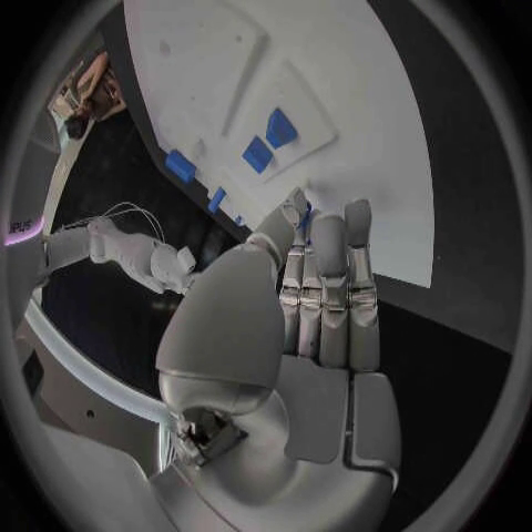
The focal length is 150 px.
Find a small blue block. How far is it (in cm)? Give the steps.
Pixel: (257, 154)
Edge pixels: (248, 145), (268, 165)
Size in the image = √((268 − 248)² + (165 − 145)²) = 28 px
Physical size ≈ 2.1 cm
Depth = focal length × physical size / size in the image = 150 × 2.1 / 28 = 11.2 cm
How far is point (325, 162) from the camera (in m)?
0.102
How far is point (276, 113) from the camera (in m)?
0.080
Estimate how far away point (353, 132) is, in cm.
7.1
